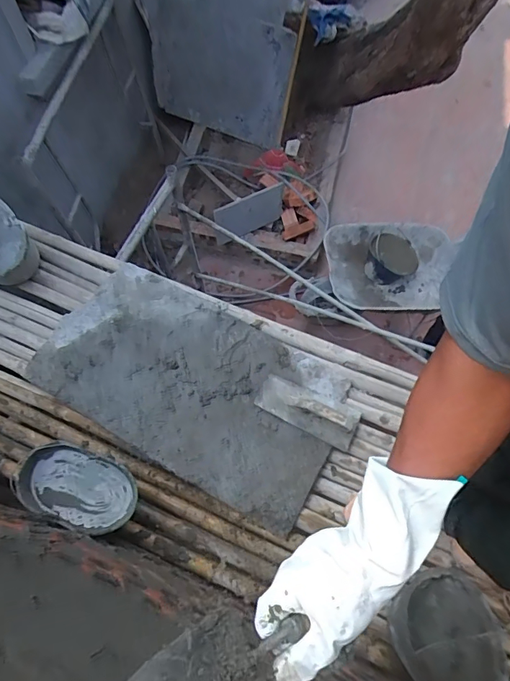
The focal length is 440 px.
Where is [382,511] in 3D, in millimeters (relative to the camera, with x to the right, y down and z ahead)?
(117, 156, 399)

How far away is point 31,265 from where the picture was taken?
60.99 inches

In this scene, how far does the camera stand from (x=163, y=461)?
4.066 feet

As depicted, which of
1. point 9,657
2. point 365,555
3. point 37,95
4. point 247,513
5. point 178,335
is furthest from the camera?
point 37,95

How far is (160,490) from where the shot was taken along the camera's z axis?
1.239 metres

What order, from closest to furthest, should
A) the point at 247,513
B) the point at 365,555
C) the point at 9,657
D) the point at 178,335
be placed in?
the point at 9,657
the point at 365,555
the point at 247,513
the point at 178,335

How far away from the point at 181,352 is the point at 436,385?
3.470ft

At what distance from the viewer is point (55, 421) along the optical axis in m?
1.308

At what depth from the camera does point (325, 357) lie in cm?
139.1

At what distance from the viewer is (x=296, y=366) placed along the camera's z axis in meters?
1.353

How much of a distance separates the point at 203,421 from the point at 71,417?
40.8 centimetres

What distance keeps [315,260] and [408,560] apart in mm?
2557

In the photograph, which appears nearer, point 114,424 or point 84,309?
point 114,424

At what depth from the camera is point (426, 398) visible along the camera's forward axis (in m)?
0.387

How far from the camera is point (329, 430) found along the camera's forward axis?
127.4 centimetres

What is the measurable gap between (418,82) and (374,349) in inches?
59.77

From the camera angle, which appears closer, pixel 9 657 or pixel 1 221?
pixel 9 657

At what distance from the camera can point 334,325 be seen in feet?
8.427

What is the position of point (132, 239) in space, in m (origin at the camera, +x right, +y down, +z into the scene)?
(-0.451, -0.374, 1.612)

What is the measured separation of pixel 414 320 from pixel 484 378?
2.345 m

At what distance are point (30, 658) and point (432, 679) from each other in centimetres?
114.2

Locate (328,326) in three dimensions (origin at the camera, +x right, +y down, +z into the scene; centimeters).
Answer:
(43.1, -8.2, 254.2)

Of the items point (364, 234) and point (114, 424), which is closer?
point (114, 424)
